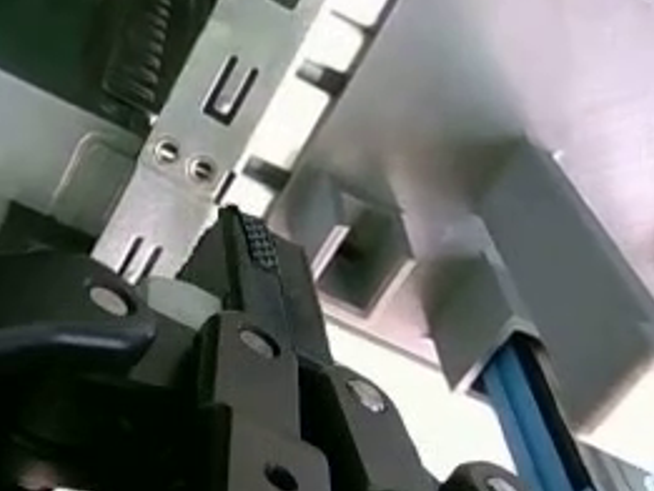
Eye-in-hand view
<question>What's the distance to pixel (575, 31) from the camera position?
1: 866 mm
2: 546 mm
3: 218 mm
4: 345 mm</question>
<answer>4</answer>
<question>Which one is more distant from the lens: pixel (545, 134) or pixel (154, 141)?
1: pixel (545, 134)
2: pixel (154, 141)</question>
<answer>1</answer>
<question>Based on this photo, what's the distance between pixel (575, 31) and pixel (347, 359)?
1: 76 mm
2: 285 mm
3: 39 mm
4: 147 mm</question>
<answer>4</answer>
